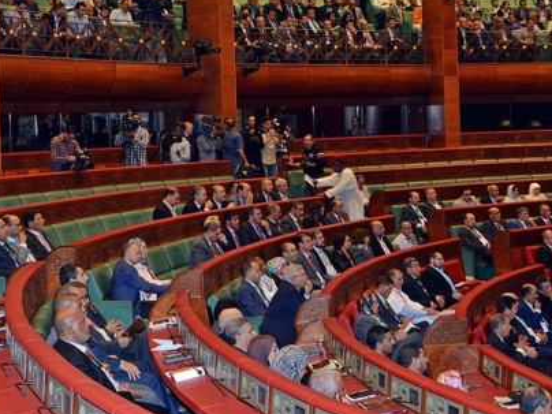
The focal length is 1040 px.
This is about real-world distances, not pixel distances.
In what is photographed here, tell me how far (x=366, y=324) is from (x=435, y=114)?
9.59 metres

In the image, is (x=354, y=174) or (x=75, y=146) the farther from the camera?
(x=354, y=174)

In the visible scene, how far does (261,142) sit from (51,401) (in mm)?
8148

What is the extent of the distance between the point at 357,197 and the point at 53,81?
355cm

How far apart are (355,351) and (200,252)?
308 cm

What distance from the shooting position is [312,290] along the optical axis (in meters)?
8.02

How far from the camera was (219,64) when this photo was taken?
13.0 m

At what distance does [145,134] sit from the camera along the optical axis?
10817 millimetres

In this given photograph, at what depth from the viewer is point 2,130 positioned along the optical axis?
13.0 metres

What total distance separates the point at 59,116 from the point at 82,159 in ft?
14.2

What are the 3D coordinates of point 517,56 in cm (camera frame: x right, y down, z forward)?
(366, -228, 1578)

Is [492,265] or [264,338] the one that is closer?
[264,338]

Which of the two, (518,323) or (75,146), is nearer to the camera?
(518,323)

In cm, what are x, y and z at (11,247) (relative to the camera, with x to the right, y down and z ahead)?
(-168, 26, 667)

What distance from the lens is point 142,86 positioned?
12.5 m

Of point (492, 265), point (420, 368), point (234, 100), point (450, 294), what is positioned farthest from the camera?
point (234, 100)

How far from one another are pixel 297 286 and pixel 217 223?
5.45 feet

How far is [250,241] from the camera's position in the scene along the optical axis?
28.3 feet

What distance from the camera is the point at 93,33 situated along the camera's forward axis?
11.9 metres

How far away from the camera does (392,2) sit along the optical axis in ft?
51.0

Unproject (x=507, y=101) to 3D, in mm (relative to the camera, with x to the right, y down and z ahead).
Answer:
(3791, -1722, 17040)

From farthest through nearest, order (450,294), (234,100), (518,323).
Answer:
(234,100)
(450,294)
(518,323)

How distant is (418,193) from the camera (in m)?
11.5
